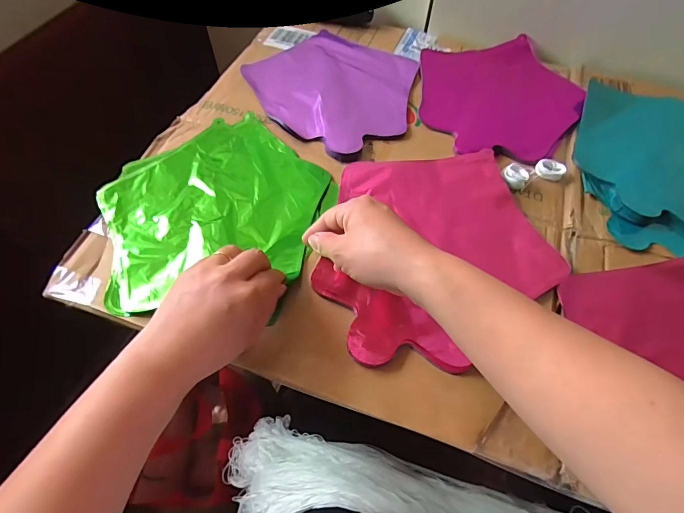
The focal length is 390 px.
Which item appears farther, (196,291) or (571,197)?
(571,197)

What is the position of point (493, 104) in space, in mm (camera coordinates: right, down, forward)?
(209, -210, 531)

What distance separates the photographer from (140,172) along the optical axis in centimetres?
43.8

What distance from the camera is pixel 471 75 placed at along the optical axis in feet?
1.823

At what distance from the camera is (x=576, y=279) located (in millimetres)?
375

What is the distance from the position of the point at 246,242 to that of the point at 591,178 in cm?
39.9

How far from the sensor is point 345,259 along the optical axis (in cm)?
29.5

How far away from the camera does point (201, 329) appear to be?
0.883 feet

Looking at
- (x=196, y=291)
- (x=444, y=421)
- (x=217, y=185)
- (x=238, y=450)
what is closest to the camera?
(x=196, y=291)

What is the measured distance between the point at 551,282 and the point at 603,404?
19.3cm

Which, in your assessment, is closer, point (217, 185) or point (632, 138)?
point (217, 185)

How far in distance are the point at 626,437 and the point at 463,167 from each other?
0.310 m

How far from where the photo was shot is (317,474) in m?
0.446

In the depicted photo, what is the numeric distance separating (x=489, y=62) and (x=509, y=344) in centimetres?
49.3

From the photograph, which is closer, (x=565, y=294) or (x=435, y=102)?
(x=565, y=294)

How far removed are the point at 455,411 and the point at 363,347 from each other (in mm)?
90

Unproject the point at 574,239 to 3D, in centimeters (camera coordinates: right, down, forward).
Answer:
(24.5, -1.8, 40.7)

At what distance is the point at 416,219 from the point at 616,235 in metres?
0.211

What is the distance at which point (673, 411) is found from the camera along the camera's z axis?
0.186 meters

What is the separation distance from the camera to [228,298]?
10.96 inches

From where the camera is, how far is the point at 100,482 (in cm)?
23.0

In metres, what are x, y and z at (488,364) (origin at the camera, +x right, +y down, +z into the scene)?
(0.095, 0.071, 0.251)

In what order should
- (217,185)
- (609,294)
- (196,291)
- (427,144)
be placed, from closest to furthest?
1. (196,291)
2. (609,294)
3. (217,185)
4. (427,144)
